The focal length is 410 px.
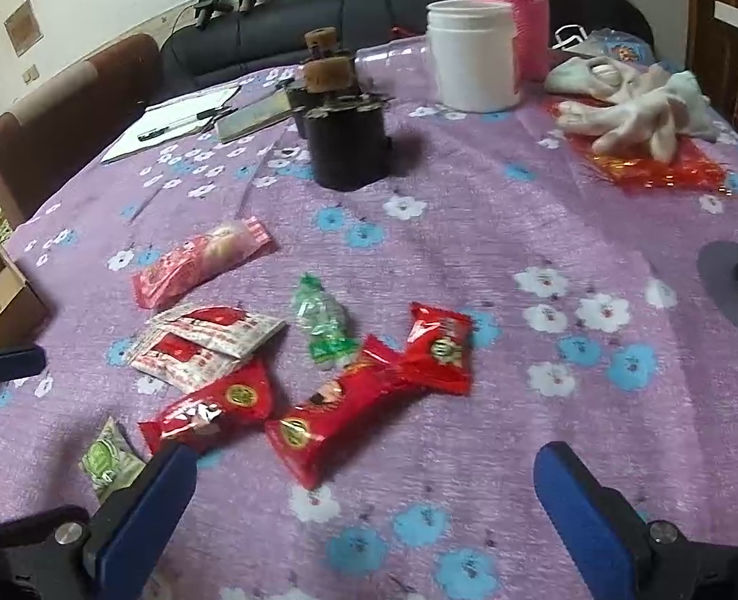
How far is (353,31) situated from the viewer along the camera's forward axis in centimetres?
117.2

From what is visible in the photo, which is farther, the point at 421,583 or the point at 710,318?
the point at 710,318

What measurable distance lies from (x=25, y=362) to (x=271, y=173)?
0.794 ft

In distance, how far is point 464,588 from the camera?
11.5 cm

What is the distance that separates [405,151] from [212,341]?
0.207 meters

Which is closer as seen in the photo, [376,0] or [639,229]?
[639,229]

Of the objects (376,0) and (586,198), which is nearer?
(586,198)

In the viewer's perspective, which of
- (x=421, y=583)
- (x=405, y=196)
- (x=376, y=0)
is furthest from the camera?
(x=376, y=0)

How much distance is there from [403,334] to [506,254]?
0.257ft

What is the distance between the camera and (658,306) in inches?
6.40

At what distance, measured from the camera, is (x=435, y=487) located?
144 millimetres

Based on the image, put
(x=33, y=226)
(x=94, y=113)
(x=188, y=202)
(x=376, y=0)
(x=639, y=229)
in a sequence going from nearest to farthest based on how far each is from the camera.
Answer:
(x=639, y=229)
(x=188, y=202)
(x=33, y=226)
(x=376, y=0)
(x=94, y=113)

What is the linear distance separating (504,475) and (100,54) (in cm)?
193.9

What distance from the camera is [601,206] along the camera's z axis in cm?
22.8

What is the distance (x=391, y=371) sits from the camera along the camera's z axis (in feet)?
0.547

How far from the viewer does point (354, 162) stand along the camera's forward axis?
27.6 cm

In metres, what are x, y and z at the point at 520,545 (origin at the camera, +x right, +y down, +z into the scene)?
(0.055, 0.087, 0.122)

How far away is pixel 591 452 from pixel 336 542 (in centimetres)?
10.6

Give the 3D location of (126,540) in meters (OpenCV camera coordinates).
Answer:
(-0.050, 0.049, 0.063)

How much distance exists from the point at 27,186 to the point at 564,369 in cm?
157.7

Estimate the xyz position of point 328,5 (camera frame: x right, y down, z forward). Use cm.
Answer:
(-13.8, -102.3, 115.8)

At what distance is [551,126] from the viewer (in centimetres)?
32.0

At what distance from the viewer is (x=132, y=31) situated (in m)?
1.431
